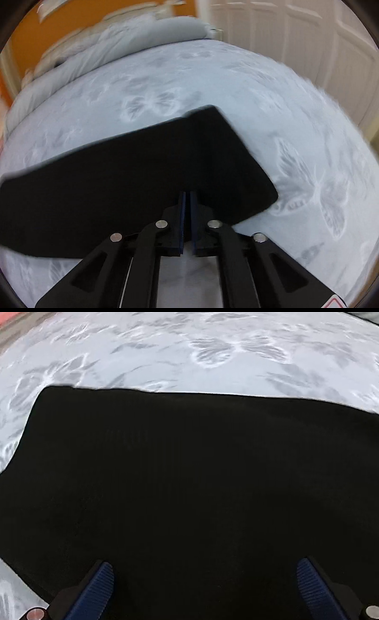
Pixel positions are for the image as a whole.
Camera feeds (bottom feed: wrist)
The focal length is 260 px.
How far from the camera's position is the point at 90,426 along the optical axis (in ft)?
0.653

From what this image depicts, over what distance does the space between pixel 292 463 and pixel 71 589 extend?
0.499 feet

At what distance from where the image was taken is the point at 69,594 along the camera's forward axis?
0.270 ft

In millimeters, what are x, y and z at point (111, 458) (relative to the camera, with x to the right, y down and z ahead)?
(-55, -6, 180)

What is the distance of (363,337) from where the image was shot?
1.396 feet

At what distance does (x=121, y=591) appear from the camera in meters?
0.126

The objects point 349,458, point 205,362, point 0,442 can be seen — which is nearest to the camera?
point 349,458

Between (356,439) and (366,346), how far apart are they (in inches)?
14.47

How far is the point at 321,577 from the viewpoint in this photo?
0.089 meters

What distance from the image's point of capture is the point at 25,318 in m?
1.160

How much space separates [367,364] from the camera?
0.325 m

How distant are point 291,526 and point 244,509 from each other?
30 millimetres

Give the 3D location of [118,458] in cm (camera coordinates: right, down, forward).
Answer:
(-5.0, -0.6, 17.9)

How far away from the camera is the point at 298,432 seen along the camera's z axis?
18.8 centimetres

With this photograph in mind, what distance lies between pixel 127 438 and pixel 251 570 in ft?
0.412

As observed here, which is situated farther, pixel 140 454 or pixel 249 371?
pixel 249 371

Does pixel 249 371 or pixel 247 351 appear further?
pixel 247 351
